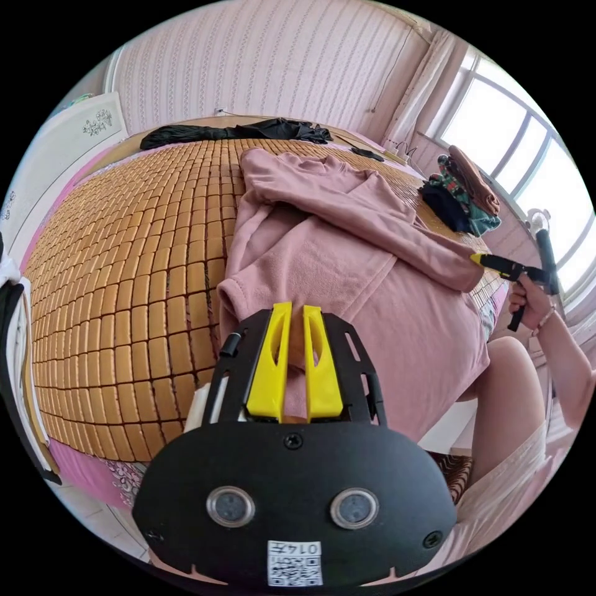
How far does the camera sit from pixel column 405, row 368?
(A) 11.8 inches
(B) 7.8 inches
B
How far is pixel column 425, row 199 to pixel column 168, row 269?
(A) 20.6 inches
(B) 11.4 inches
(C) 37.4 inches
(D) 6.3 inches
C
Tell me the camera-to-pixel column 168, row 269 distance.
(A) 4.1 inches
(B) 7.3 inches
B
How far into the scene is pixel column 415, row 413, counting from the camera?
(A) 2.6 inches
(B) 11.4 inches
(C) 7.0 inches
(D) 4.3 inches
C
